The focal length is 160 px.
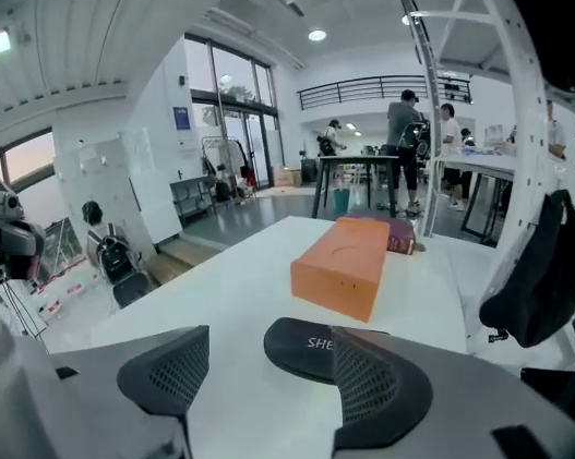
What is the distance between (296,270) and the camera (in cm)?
29.0

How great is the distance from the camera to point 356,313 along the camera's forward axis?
24.1cm

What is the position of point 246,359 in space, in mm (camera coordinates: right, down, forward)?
(-56, 184, 188)

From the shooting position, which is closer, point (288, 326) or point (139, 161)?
point (288, 326)

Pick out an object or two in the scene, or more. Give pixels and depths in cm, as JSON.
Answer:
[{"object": "case", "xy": [306, 351], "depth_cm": 15.7}]

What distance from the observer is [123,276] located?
0.918 metres

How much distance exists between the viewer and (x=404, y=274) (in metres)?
0.330

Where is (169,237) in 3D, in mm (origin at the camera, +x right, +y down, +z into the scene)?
(-1603, 79, 1926)

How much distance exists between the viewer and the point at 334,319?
24.8cm

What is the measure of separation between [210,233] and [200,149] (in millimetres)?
1731

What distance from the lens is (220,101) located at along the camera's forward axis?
10.093 ft

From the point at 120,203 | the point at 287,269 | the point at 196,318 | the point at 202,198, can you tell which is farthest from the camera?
the point at 202,198

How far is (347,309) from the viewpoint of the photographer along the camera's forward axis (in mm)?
249

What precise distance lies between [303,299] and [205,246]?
1.723m

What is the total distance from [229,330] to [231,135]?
14.103 feet

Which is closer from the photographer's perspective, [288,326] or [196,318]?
[288,326]

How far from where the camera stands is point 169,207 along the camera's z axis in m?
1.929

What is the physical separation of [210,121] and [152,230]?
2.677 meters
